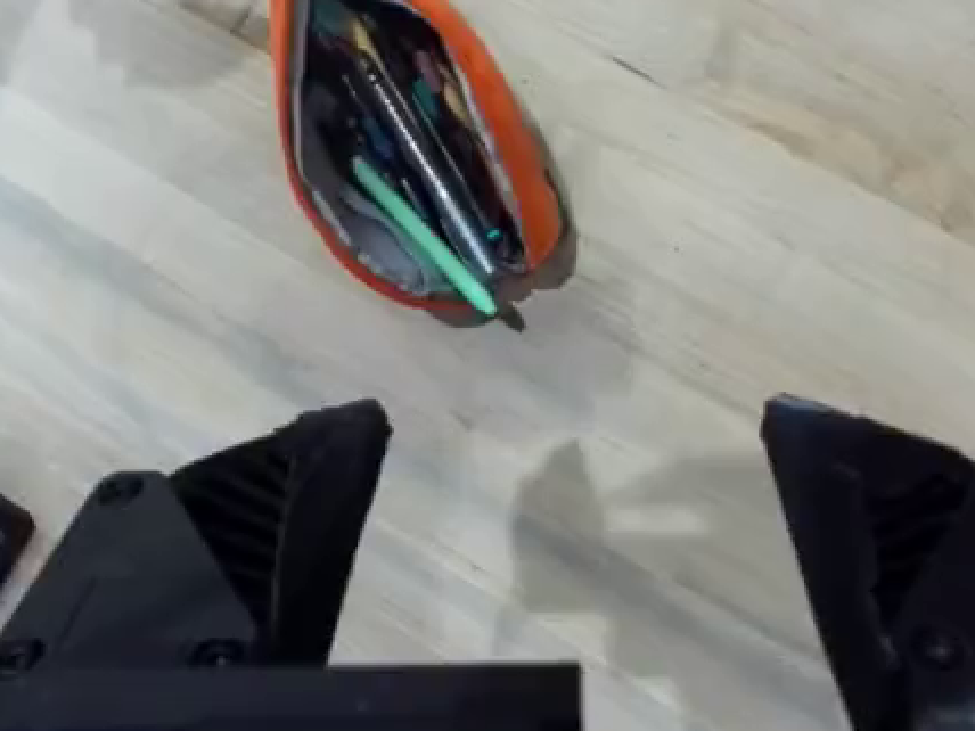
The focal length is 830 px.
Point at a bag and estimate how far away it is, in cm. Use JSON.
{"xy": [406, 158], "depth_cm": 41.5}
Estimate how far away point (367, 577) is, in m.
0.440
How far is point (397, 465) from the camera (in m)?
0.444
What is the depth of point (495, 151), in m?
0.357
